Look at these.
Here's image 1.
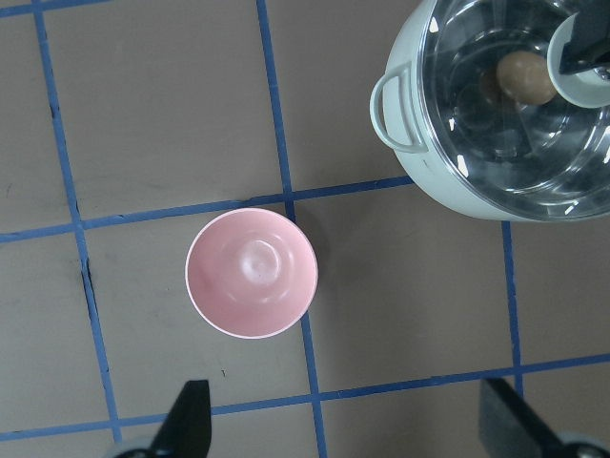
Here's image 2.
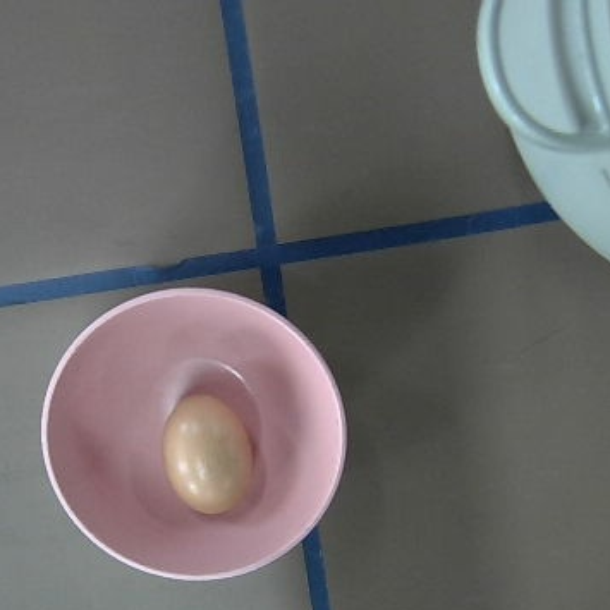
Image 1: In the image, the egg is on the right.
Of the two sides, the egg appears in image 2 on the left.
